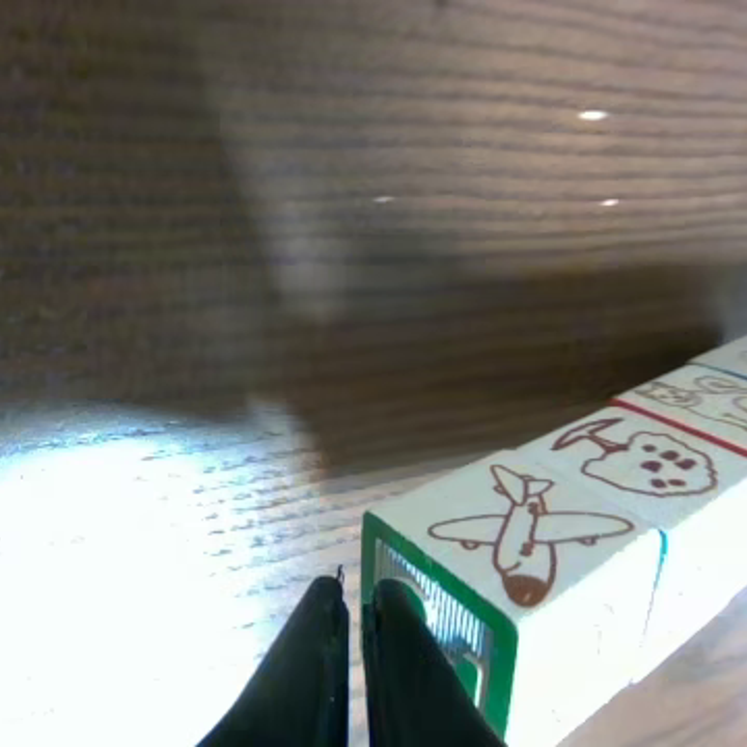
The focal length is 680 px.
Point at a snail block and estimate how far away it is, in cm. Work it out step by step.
Position in the image: (714, 457)
Edge pixels: (579, 421), (721, 609)
Size in pixels = √((721 − 579)² + (609 − 421)²) = 236 px
Real size ≈ 3.7 cm
Depth = focal length × real size / size in pixels = 680 × 3.7 / 236 = 10.7 cm
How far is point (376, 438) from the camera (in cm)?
12.6
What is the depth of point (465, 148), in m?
0.11
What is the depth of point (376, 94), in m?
0.10
